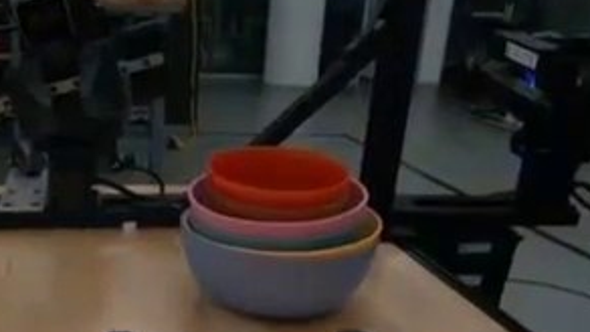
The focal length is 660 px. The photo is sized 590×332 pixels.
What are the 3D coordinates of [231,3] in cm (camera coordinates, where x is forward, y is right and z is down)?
(563.1, -55.1, -134.3)

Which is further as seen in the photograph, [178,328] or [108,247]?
[108,247]

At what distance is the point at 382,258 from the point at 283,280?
0.223 m

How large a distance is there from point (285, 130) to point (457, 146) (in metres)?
3.879

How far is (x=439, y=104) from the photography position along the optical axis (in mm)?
5745

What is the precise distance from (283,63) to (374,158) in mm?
5132

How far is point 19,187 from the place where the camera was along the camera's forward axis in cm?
74.3

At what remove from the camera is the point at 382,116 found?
0.789 meters

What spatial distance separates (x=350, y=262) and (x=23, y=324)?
26.2 centimetres

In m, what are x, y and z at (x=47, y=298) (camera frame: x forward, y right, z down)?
(0.525, -0.210, 0.111)

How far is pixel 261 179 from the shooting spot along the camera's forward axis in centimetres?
59.9

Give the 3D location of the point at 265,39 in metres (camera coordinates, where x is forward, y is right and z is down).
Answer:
(5.807, -0.275, -1.069)

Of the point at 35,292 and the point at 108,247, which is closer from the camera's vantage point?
the point at 35,292

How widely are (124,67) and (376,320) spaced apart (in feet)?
0.987

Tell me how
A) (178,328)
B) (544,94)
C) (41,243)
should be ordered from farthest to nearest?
(544,94), (41,243), (178,328)

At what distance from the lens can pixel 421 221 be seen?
83.9 cm

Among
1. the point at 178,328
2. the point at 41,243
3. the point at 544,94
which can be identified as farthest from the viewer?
the point at 544,94

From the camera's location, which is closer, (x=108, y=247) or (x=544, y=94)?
(x=108, y=247)

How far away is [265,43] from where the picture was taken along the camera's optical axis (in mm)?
5818

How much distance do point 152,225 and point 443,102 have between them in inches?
204.63

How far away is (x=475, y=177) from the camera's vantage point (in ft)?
12.383

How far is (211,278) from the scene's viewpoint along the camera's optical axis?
0.524 meters

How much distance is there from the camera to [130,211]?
73.1cm
